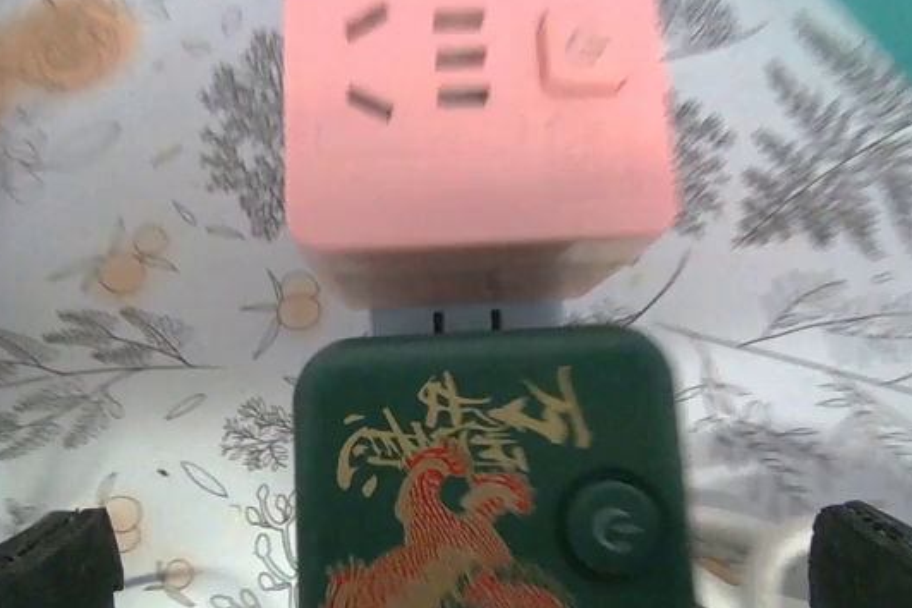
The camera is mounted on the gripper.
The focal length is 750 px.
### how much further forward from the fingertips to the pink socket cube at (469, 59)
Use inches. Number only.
1.8

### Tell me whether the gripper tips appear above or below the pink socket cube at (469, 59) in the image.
below

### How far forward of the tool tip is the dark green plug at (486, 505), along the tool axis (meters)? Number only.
0.008

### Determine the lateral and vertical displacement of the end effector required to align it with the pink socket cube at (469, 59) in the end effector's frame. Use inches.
0.1 right, 2.1 up

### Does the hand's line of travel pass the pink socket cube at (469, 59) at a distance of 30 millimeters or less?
no

